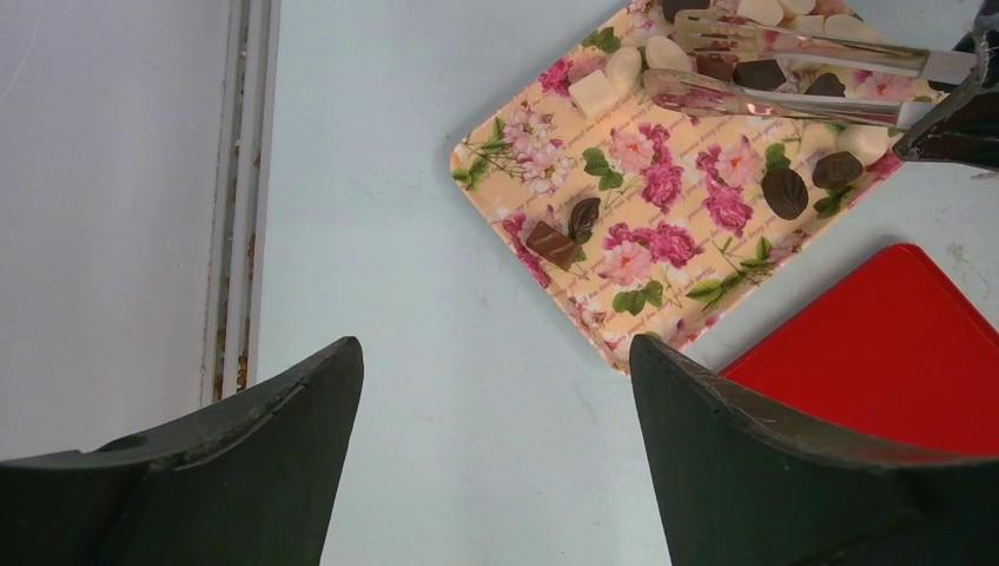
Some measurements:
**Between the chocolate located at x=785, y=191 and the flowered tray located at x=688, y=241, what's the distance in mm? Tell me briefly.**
71 mm

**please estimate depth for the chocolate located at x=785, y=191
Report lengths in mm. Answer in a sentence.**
The depth is 343 mm.

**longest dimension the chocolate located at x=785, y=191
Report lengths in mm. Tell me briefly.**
Probably 37 mm.

